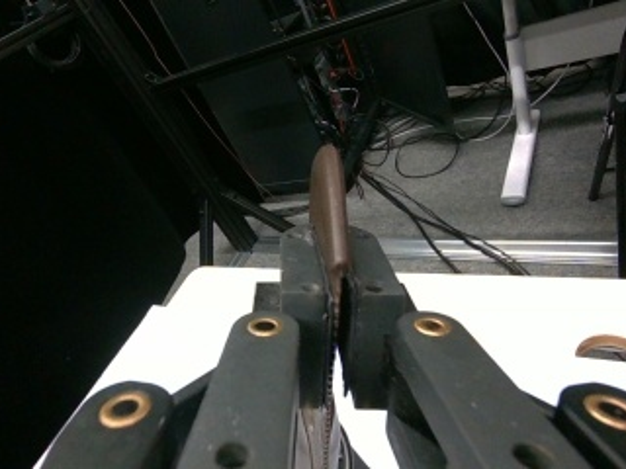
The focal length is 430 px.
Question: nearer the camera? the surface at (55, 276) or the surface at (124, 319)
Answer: the surface at (55, 276)

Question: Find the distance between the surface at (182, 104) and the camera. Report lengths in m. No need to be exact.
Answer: roughly 1.4 m

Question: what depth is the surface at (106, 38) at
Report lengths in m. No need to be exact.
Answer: roughly 1.2 m

